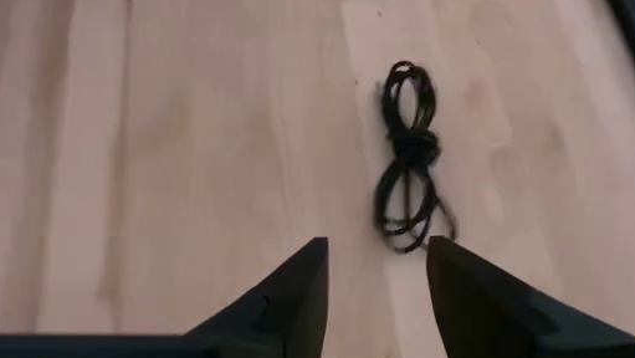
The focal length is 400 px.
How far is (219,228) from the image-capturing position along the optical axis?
292 mm

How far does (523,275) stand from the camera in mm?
303

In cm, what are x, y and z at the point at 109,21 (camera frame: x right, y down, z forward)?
(-17.4, -13.2, 34.5)

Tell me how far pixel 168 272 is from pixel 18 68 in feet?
0.667

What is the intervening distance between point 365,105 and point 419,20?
11.4 centimetres

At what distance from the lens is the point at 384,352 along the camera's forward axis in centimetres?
27.3

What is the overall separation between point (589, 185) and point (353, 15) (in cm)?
26.2

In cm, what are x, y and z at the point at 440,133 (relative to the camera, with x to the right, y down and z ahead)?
(10.6, -3.9, 34.0)

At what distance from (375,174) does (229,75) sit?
14.7 centimetres

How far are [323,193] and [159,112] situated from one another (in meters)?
0.143

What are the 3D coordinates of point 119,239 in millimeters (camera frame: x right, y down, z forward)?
(-137, 42, 282)

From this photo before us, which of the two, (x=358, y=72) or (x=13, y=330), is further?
(x=358, y=72)

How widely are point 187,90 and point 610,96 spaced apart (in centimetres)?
39.4

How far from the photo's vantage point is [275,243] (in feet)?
0.960

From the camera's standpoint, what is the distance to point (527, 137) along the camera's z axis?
0.348 m

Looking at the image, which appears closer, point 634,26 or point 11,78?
point 11,78

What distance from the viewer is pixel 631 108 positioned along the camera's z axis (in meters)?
0.372

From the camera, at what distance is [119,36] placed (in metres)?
0.340

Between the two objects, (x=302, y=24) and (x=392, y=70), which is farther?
(x=302, y=24)

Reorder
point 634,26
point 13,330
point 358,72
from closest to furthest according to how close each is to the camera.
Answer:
point 13,330, point 358,72, point 634,26

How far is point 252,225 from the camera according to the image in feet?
0.969

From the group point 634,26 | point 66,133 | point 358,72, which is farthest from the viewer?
point 634,26

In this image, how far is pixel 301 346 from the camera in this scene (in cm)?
6.8
